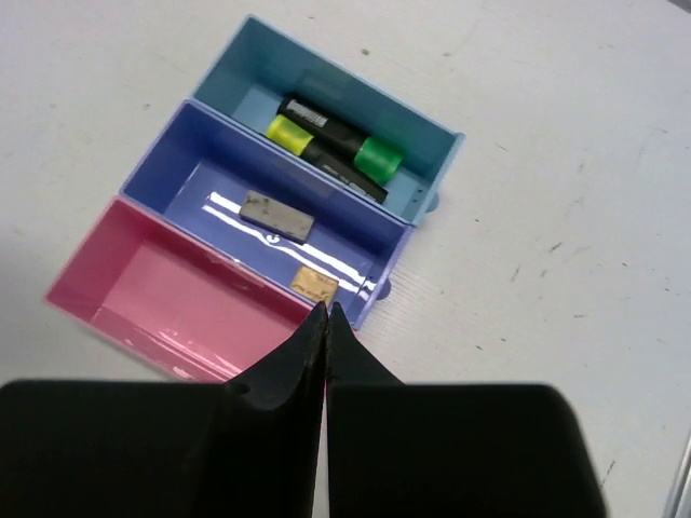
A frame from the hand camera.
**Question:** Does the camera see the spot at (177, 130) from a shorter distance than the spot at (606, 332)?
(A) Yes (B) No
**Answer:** (A) Yes

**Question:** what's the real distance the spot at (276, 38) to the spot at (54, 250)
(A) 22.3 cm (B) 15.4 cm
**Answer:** (A) 22.3 cm

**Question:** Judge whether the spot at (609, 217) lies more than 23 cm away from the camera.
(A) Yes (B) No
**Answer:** (A) Yes

